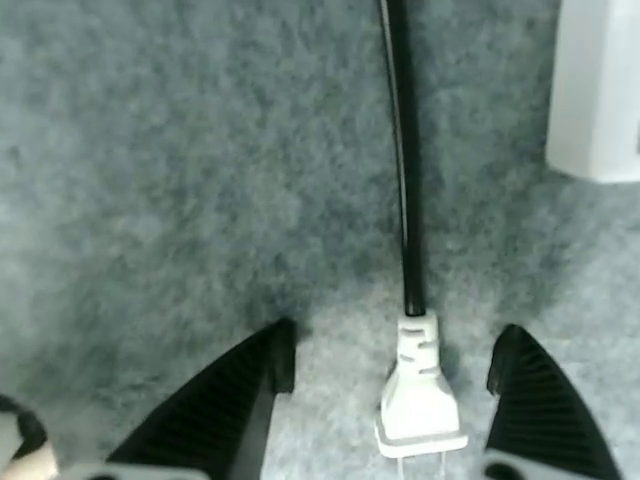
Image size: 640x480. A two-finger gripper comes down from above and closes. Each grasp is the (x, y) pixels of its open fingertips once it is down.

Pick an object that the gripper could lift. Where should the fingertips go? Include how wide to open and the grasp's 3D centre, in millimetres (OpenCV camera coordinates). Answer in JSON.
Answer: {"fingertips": [[318, 391], [490, 339]], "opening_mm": 47, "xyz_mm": [19, 33, 119]}

